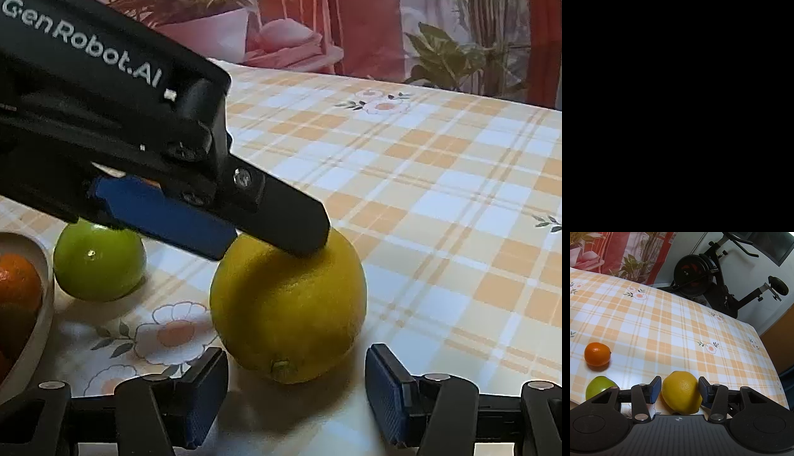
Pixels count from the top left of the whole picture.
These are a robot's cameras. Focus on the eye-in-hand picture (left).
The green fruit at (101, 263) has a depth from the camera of 21.1 centimetres.
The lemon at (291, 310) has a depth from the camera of 13.9 centimetres.
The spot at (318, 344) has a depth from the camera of 14.0 centimetres.
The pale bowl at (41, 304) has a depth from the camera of 19.1 centimetres.
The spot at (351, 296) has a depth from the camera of 14.7 centimetres.
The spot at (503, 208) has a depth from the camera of 23.7 centimetres.
